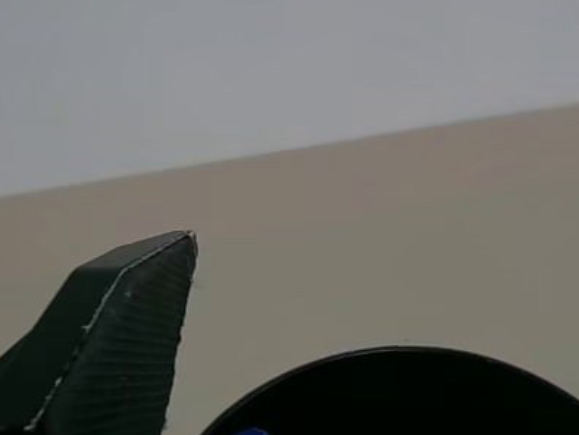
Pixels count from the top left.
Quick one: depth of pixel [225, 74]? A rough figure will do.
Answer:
It's 0.57 m away.
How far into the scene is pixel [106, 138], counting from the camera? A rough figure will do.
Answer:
That's 0.59 m.
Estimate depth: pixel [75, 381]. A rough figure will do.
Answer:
About 0.06 m from the camera.
